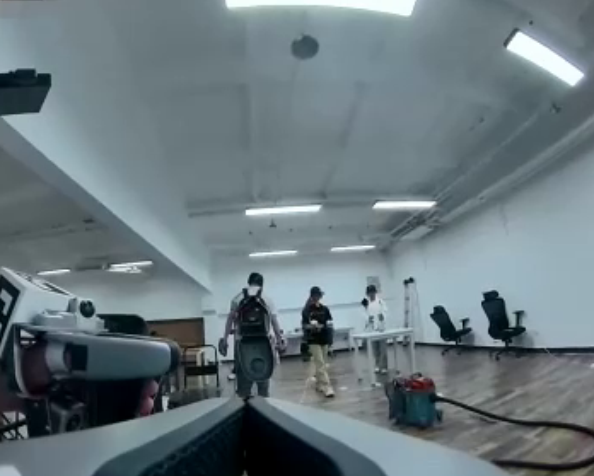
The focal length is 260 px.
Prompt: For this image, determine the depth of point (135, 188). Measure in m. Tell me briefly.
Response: The camera's distance to point (135, 188) comes out to 2.64m.

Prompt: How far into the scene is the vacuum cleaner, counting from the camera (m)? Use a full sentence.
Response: By my estimate, the vacuum cleaner is 2.02m from the camera.

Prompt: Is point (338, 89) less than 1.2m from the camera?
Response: no

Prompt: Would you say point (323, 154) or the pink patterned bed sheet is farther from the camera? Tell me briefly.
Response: This photo doesn't show any pink patterned bed sheet.

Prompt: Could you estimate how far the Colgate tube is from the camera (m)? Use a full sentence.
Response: I don't see the Colgate tube anywhere in the frame.

